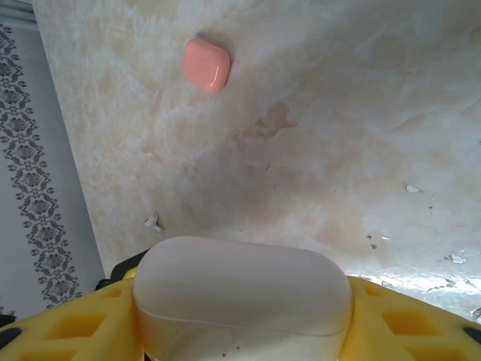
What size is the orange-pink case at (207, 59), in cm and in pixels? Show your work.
Physical size ≈ 4.2 cm
Opposite edges: (198, 85), (214, 44)
Size in the image = sqrt((214 - 198)^2 + (85 - 44)^2) = 44 px
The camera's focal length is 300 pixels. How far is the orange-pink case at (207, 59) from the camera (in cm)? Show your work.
Distance from the camera = focal length * physical size / size in the image = 300 * 4.2 / 44 = 28.6 cm
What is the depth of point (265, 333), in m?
0.069
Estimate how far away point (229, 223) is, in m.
0.342
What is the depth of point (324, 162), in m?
0.250
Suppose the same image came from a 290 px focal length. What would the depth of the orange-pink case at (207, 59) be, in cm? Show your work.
Distance from the camera = focal length * physical size / size in the image = 290 * 4.2 / 44 = 27.7 cm
